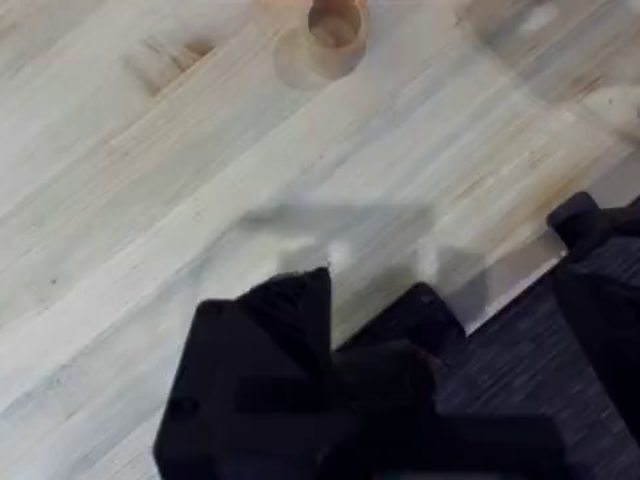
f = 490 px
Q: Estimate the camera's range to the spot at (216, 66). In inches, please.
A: Approx. 17.7 inches
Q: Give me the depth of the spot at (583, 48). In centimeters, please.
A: Approx. 45.7 centimeters
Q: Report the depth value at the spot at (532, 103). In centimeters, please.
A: Approx. 45.7 centimeters
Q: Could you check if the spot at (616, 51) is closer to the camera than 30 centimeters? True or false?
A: False
